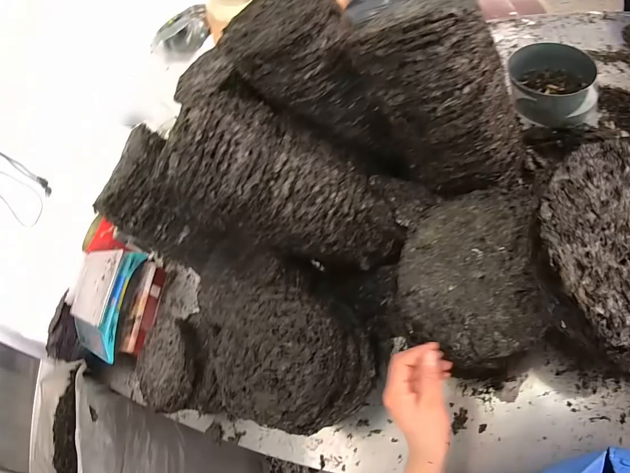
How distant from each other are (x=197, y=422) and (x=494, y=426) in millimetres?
630

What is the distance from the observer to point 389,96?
443 mm

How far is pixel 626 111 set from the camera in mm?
482

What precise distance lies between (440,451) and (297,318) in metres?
0.257

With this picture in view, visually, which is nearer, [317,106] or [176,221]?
[317,106]

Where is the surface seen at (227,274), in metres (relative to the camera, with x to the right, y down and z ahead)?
(-0.170, 0.071, 0.665)

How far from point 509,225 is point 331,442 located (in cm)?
43.6

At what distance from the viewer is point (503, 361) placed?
354 mm

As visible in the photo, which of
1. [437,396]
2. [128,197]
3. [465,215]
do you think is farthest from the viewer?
[128,197]

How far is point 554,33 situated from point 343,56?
0.690 metres

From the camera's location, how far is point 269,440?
57.7 cm

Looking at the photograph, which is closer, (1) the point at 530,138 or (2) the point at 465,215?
(2) the point at 465,215

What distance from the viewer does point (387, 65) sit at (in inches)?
16.39

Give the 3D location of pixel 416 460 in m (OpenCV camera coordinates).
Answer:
(0.099, 0.237, 0.311)

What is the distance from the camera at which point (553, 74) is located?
1.966 ft

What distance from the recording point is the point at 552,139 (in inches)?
21.04

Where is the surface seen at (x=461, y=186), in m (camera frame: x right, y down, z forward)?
(0.229, -0.083, 0.524)

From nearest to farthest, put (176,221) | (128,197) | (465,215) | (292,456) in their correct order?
1. (465,215)
2. (292,456)
3. (128,197)
4. (176,221)

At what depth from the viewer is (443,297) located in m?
0.393

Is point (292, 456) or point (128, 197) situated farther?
point (128, 197)

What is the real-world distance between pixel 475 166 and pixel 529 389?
0.341 m

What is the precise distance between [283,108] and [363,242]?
271 millimetres

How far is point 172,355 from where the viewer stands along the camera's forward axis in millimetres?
636
